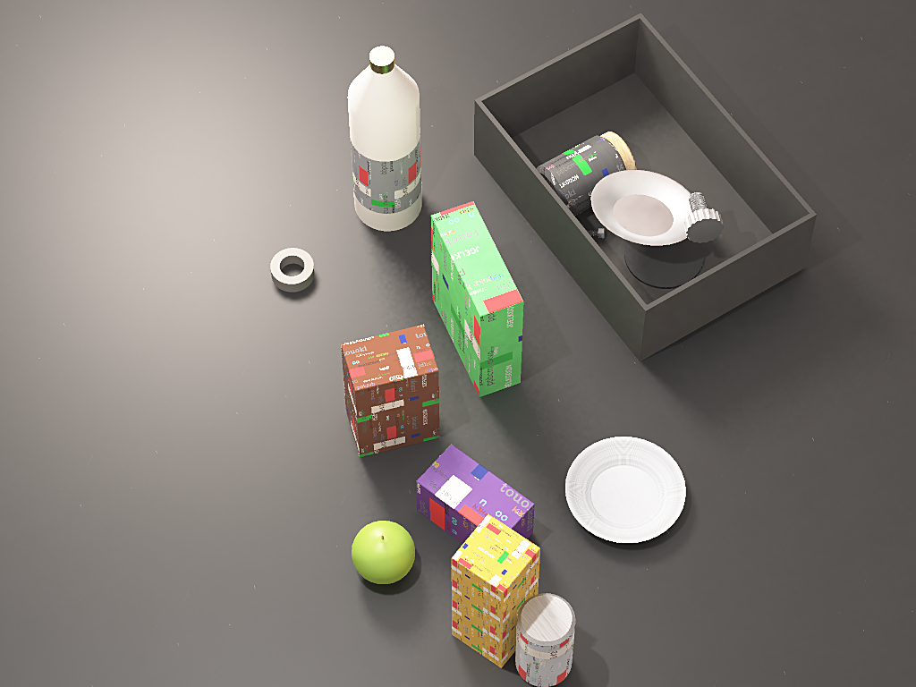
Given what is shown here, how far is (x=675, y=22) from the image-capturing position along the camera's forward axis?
3478 millimetres

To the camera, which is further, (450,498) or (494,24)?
(494,24)

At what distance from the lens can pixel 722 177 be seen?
3.341 meters

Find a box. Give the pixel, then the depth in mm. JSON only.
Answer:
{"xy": [470, 496], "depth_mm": 3014}

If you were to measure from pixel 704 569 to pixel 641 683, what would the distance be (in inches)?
6.64

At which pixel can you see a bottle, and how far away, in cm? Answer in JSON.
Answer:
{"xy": [385, 143], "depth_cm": 313.6}

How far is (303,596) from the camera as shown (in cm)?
302.9

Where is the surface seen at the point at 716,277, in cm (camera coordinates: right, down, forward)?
(31.9, -8.1, 314.1)

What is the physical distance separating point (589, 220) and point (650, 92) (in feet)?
0.735

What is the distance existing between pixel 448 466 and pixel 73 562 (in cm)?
46.4

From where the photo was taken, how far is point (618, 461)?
311.6cm

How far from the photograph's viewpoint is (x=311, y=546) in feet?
10.053

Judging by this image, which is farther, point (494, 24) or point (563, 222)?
point (494, 24)

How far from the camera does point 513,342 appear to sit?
308.9cm

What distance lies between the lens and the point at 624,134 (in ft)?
11.079

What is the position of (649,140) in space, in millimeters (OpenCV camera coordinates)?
(254, -268, 3372)

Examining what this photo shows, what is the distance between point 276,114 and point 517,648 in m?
0.864

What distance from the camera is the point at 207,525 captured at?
121.21 inches

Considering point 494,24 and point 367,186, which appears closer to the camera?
point 367,186
